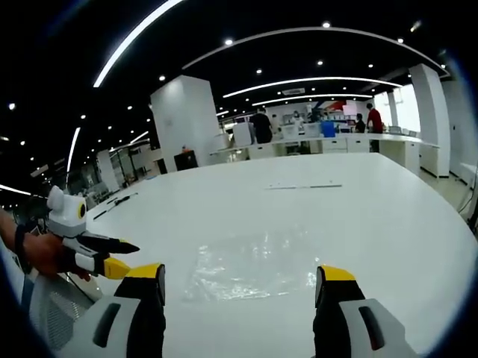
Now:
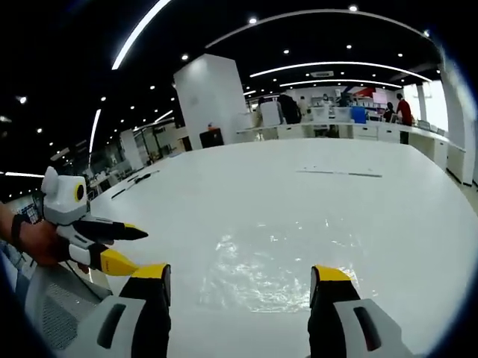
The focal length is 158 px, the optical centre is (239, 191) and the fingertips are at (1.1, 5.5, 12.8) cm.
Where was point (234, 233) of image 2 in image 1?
[211, 244]
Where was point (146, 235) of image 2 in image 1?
[137, 249]
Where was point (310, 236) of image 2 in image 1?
[279, 245]
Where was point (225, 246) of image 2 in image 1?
[203, 254]
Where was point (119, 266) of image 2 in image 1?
[119, 271]
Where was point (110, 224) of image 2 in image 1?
[107, 240]
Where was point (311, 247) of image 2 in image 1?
[279, 253]
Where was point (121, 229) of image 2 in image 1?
[117, 244]
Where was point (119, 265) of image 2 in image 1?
[119, 270]
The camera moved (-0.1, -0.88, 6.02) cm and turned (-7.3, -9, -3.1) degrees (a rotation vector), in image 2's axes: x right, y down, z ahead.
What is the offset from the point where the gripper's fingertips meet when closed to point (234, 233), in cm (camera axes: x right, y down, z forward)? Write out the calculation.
Match in image 1: (211, 244)
Lens distortion: too large to triangulate
Depth ~ 29.9 cm
Right of the camera ~ -0.8 cm
Down from the camera ~ 8.3 cm
Offset = (right, down, depth) - fingertips = (-0.8, 8.3, 29.9) - (1.1, 5.5, 12.8) = (-1.9, 2.8, 17.1) cm
Would the fingertips close on that exact spot? no
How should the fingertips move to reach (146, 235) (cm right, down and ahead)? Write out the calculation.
Match in image 1: (137, 249)
Lens distortion: too large to triangulate
Depth ~ 26.8 cm
Right of the camera ~ -18.6 cm
Down from the camera ~ 8.8 cm
Offset = (right, down, depth) - fingertips = (-18.6, 8.8, 26.8) - (1.1, 5.5, 12.8) = (-19.7, 3.3, 14.0) cm
Would the fingertips close on that exact spot? no
